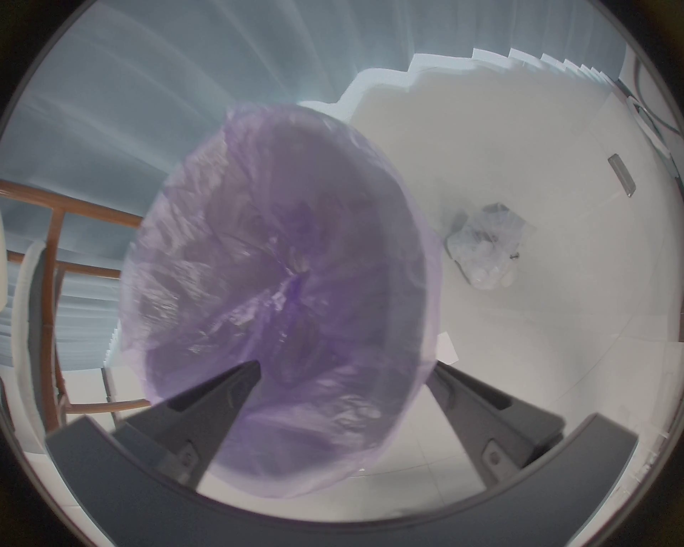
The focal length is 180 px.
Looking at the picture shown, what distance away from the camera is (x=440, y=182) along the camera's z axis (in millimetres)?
271

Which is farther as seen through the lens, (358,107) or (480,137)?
(358,107)

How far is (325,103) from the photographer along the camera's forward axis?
35.3cm

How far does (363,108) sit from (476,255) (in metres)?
0.41

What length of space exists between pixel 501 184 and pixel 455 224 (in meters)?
0.13

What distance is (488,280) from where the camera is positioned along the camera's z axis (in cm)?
20.1

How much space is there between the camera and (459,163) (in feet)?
0.86

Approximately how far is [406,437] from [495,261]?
29.6 cm

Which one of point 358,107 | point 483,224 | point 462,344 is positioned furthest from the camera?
point 358,107

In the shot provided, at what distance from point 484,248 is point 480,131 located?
0.28 metres

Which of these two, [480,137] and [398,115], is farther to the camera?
[398,115]

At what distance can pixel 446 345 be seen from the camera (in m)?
0.24

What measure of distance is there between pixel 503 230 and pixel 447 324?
5.88 inches

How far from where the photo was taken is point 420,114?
0.980 feet

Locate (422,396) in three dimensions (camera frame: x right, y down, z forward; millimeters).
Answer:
(126, 188, 237)

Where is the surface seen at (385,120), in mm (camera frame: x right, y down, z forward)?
(97, -329, 321)

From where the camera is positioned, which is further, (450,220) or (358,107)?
(358,107)

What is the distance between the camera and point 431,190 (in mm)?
274

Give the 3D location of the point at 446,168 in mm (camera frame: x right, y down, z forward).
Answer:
(186, -184, 270)

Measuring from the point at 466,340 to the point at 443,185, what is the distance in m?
0.25

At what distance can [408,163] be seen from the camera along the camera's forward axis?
0.29 metres

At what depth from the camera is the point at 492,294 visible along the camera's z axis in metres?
0.23

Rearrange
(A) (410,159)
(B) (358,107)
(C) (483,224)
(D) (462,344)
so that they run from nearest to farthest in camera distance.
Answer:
(C) (483,224) < (D) (462,344) < (A) (410,159) < (B) (358,107)
